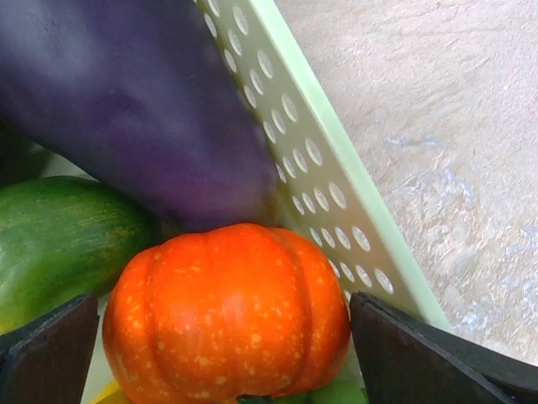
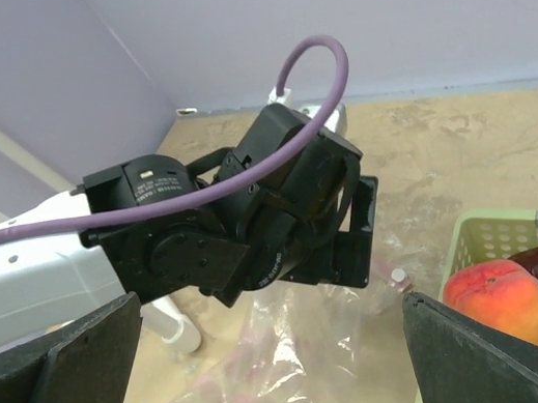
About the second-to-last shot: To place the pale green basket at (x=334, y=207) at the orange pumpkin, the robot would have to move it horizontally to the left in the image.
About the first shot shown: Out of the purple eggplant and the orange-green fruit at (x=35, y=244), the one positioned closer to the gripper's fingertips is the orange-green fruit.
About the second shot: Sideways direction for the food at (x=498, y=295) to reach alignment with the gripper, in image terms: left.
